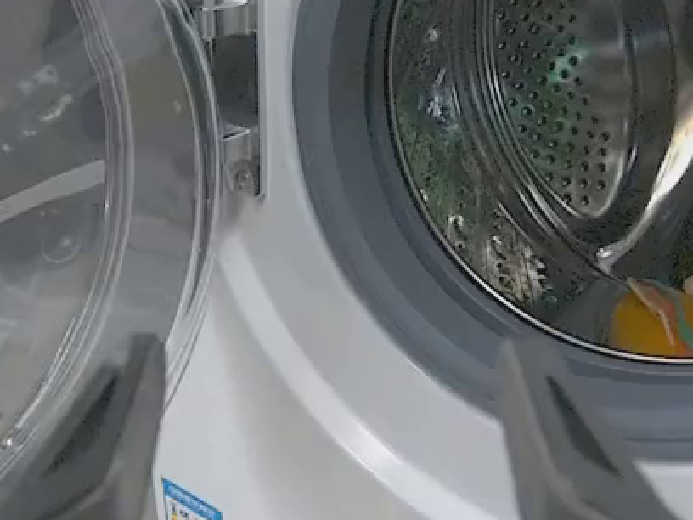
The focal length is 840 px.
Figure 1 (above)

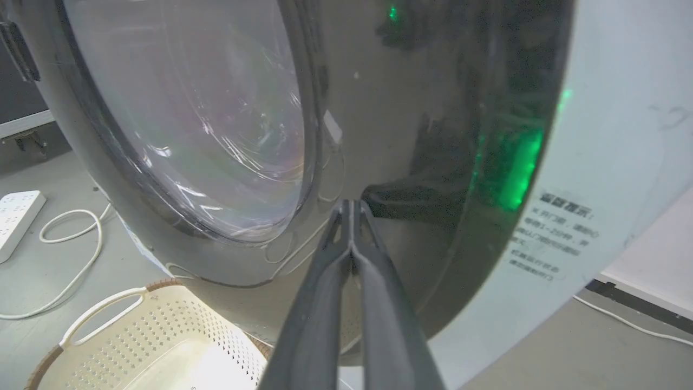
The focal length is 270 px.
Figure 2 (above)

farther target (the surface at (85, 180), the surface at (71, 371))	The surface at (85, 180).
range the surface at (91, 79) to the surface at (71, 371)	38.3 centimetres.
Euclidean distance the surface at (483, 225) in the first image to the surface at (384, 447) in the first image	30.4 centimetres.
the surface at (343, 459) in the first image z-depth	53.7 centimetres.
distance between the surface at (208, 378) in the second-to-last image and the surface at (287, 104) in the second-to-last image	21.1 centimetres.
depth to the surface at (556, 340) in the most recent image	57.1 centimetres.
